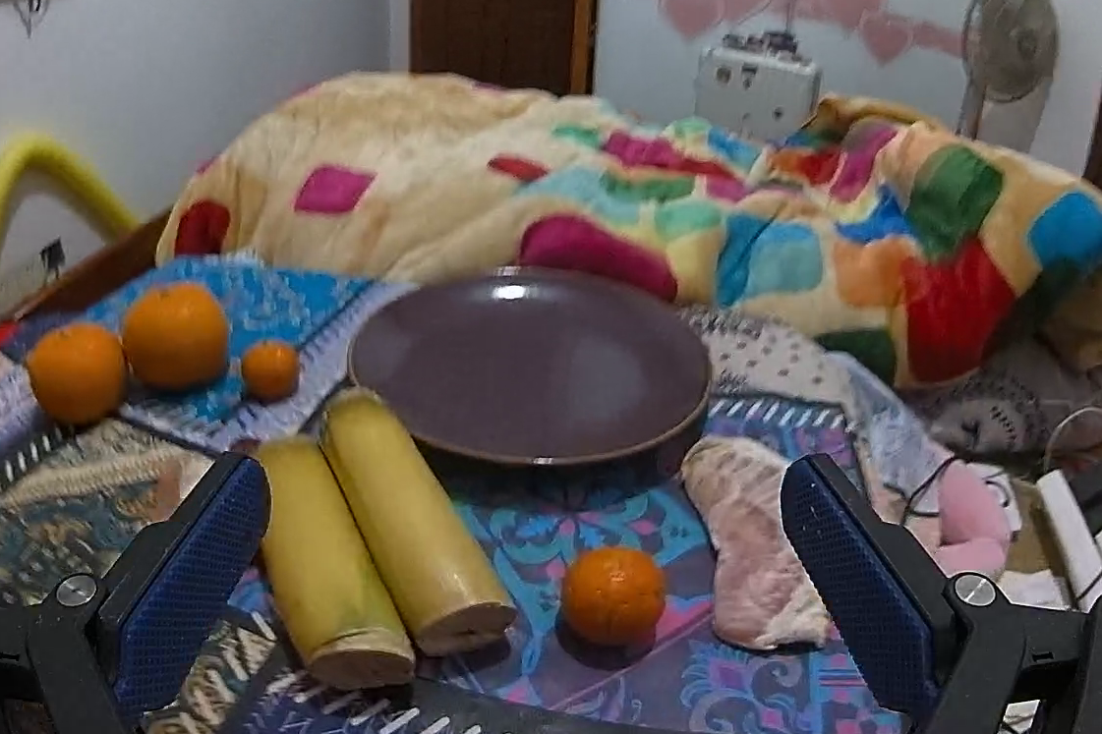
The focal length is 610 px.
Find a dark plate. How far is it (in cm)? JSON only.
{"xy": [517, 367], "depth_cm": 33.6}
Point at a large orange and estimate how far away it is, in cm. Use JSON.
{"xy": [173, 330], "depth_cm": 29.2}
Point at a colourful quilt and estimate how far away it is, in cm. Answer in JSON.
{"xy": [915, 247], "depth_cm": 59.7}
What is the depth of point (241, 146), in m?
0.79
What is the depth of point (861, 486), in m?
0.25
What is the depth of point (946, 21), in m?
1.62
